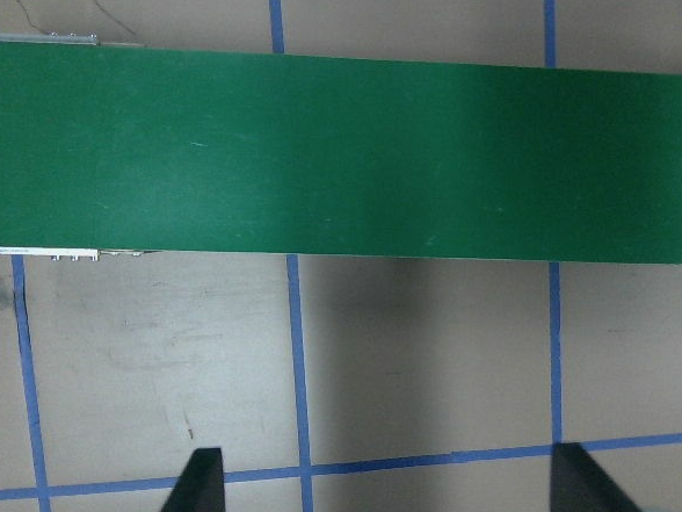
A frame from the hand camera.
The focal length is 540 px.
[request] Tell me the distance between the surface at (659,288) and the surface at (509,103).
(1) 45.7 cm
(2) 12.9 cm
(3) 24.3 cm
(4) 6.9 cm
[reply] (3)
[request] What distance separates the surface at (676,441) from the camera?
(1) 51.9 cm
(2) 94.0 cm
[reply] (1)
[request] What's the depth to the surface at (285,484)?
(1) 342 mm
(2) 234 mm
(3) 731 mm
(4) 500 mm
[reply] (4)
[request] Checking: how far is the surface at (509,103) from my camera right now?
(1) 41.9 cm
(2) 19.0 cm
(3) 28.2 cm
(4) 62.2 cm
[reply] (1)
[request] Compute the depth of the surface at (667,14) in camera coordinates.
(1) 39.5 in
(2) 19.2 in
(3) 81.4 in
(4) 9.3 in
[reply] (2)
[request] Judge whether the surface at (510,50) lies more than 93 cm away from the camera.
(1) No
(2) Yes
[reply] (1)
